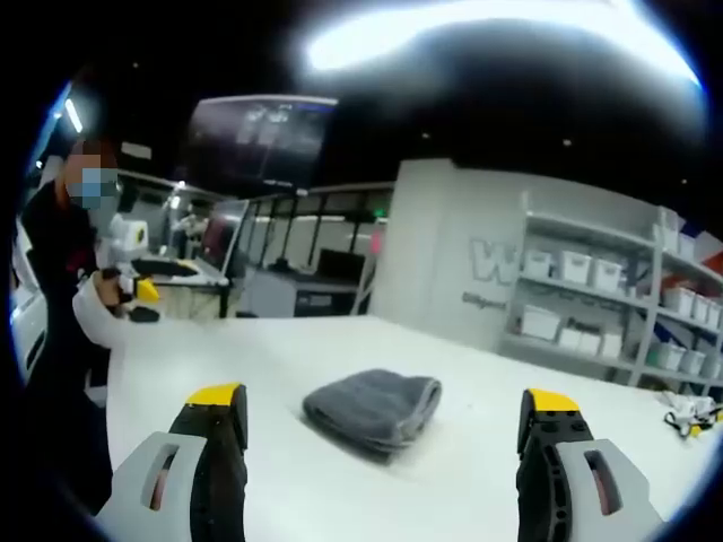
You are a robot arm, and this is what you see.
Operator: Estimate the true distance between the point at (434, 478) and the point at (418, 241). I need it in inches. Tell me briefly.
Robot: The real-world distance between the point at (434, 478) and the point at (418, 241) is approximately 105.1 inches.
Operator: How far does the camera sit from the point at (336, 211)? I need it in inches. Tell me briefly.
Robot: The camera is separated from the point at (336, 211) by 172.6 inches.
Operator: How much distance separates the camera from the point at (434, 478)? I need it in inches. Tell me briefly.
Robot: The point at (434, 478) has a depth from the camera of 9.1 inches.
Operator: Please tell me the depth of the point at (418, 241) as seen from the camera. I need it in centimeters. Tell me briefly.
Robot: The point at (418, 241) lies at roughly 276.9 centimeters from the camera.
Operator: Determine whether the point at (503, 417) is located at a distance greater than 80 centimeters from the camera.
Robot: No.
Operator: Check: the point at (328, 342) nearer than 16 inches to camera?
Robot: No.
